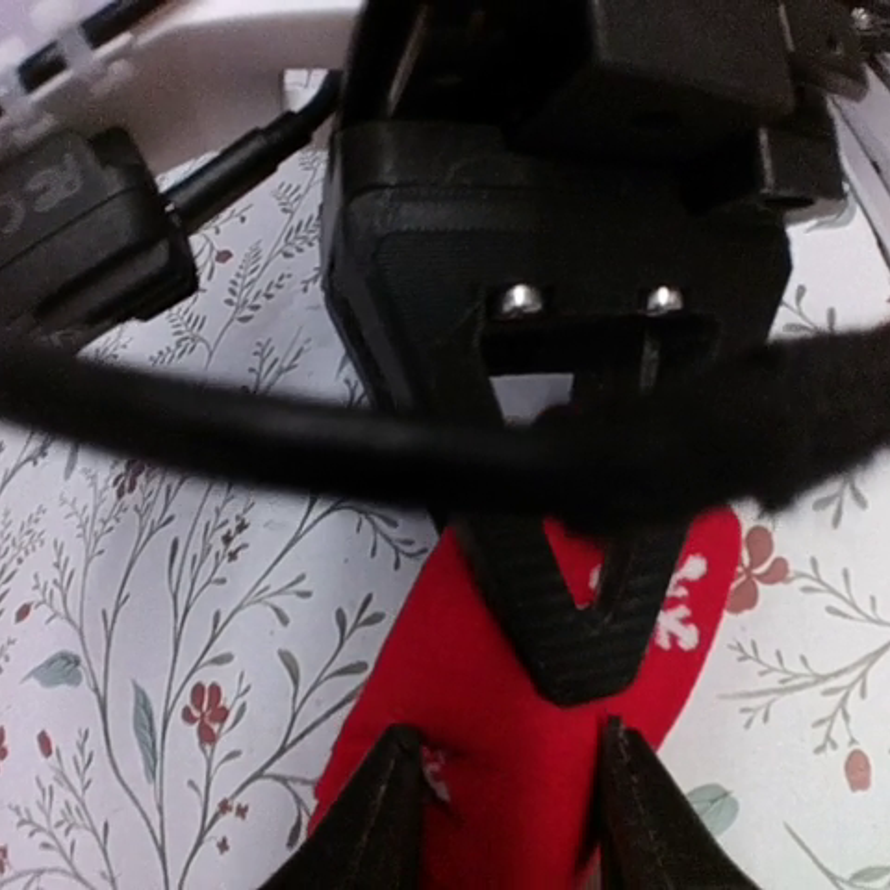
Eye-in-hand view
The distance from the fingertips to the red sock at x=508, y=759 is 1.1 cm.
